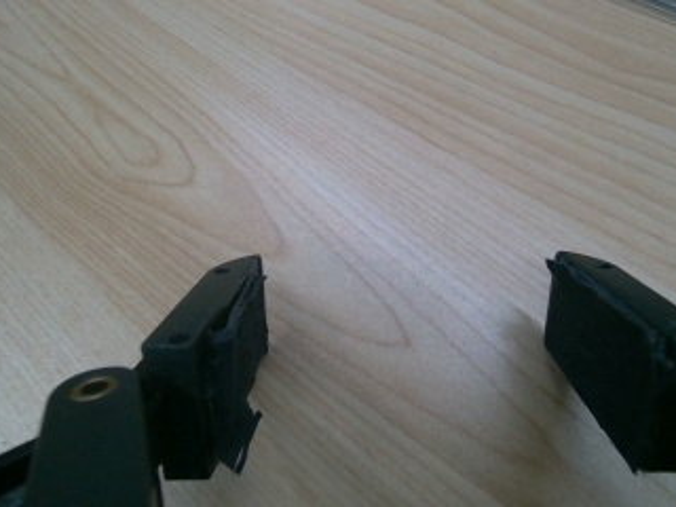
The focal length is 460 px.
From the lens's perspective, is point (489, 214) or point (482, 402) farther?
point (489, 214)

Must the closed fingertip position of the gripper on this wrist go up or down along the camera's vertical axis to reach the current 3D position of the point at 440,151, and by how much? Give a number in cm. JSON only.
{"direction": "up", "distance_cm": 3.7}

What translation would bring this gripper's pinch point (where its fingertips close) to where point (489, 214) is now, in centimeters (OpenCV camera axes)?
(2.4, -1.7, 1.0)

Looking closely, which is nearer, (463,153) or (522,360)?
(522,360)

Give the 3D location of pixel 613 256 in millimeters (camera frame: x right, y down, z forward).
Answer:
(71, 1, 113)

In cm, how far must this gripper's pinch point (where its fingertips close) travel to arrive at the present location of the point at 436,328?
1.4

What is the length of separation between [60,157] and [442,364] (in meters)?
0.124

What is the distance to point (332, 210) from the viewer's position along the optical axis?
0.125 metres

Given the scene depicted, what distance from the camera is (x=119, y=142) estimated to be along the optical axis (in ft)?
0.468

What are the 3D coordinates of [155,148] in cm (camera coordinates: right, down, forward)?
(-5.4, -3.1, 14.0)

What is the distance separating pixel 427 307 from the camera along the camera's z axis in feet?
0.358

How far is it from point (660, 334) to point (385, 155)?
0.294 feet

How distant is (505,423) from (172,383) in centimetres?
6.8

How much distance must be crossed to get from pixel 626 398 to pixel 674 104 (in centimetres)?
11.9

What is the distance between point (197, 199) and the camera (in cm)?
13.0

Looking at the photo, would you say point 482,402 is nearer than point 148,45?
Yes

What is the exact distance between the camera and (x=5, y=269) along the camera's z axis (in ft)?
0.399

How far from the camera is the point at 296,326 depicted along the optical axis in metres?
0.109

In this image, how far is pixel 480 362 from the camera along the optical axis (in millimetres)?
102

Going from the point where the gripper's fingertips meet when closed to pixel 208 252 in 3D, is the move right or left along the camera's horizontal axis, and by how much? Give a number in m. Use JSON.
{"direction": "left", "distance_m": 0.050}

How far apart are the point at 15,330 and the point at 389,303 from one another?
8.9 centimetres

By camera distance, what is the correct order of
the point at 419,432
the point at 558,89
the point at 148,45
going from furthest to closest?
the point at 148,45 > the point at 558,89 > the point at 419,432

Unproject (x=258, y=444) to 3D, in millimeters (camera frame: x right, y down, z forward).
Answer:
(-16, 40, 97)

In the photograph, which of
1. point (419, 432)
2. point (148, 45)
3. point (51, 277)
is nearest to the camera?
point (419, 432)

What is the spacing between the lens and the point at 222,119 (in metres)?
0.145

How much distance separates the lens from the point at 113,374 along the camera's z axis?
0.214ft
